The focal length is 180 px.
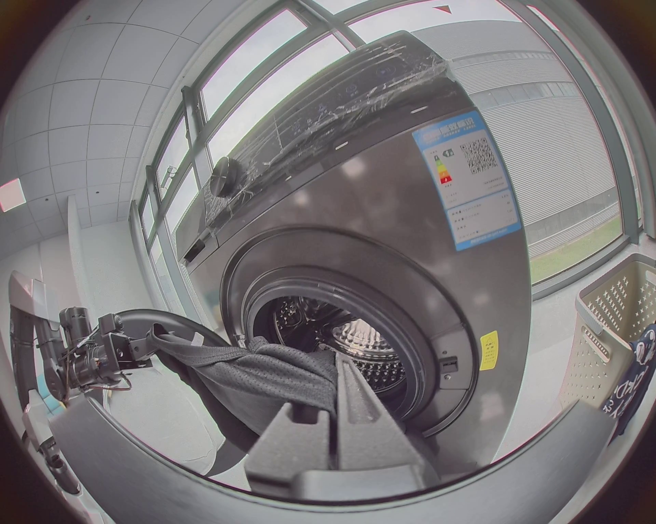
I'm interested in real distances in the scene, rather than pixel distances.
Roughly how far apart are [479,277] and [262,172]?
0.821ft

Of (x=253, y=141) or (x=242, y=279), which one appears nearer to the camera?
(x=253, y=141)

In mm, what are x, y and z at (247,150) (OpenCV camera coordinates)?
(-106, -145, 198)

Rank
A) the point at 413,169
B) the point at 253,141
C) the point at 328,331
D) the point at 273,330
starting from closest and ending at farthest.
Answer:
the point at 413,169 < the point at 253,141 < the point at 273,330 < the point at 328,331

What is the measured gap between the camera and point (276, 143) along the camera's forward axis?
173mm

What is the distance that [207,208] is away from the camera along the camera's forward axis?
0.845 ft

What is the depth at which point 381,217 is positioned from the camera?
15.7 cm

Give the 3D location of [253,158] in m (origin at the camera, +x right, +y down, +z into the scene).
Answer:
(-0.094, -0.129, 0.193)

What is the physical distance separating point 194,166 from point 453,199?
1.902 meters

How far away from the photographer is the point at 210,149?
4.206 feet

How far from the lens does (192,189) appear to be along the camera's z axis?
149.1 cm

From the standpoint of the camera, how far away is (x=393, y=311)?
7.26 inches

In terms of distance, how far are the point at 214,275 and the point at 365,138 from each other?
0.336 metres

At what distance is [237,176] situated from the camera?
0.689ft

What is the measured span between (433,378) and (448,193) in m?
0.216

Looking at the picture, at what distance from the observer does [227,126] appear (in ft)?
3.751

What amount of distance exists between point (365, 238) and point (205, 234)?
27.5 centimetres

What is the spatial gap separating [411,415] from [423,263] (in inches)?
9.74

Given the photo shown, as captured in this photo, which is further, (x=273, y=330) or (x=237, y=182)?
(x=273, y=330)

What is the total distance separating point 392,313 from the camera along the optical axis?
0.608ft

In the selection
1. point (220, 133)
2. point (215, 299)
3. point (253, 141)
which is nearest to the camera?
point (253, 141)

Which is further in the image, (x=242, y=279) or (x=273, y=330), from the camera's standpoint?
(x=273, y=330)

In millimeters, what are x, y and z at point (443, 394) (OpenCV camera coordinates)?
(154, 180, 177)
